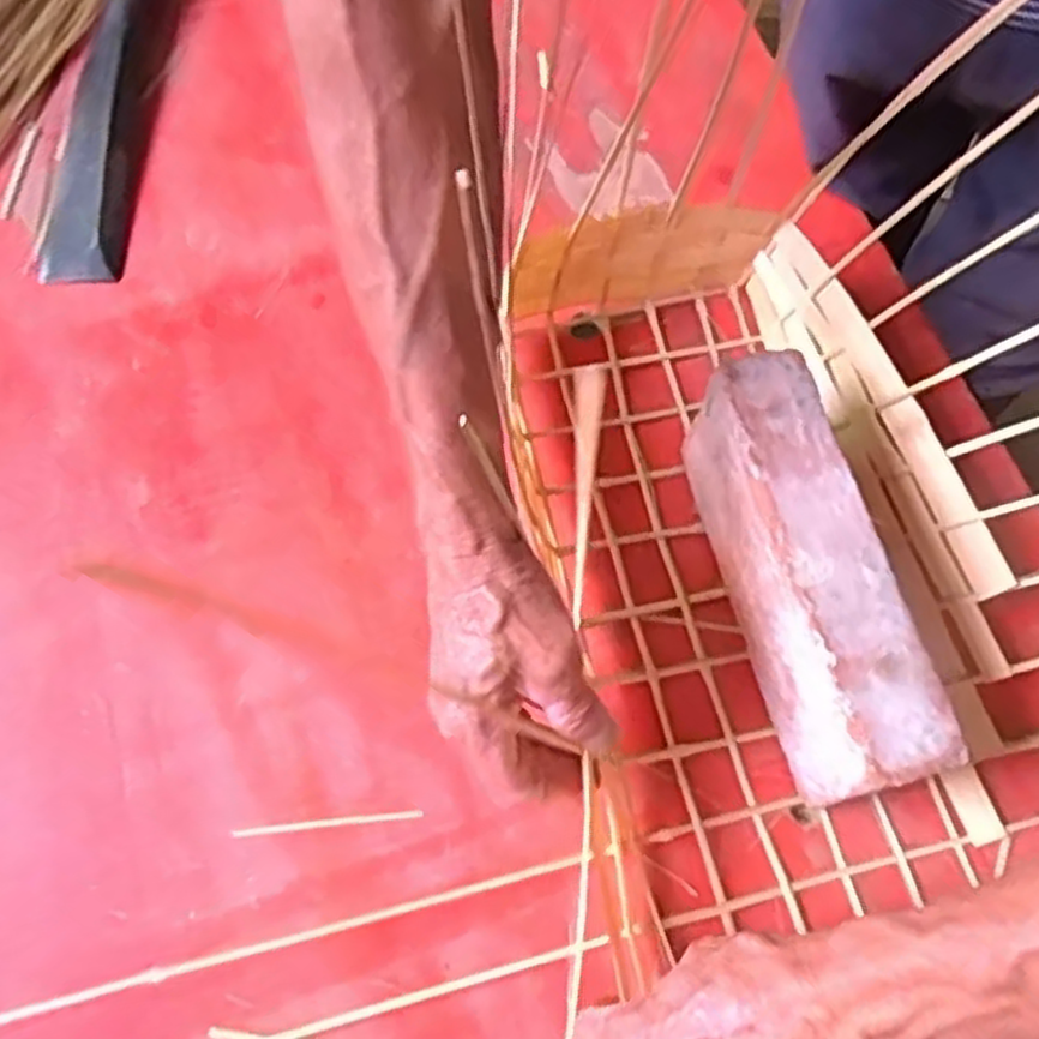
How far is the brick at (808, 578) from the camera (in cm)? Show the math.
Opposite edges: (729, 358), (890, 788)
Real span ≈ 24.9 cm
Span in pixels = √((890 − 729)² + (788 − 358)²) = 459 px
Focal length ≈ 920 px
Depth = focal length × real span ÷ span in pixels = 920 × 24.9 ÷ 459 = 49.9 cm
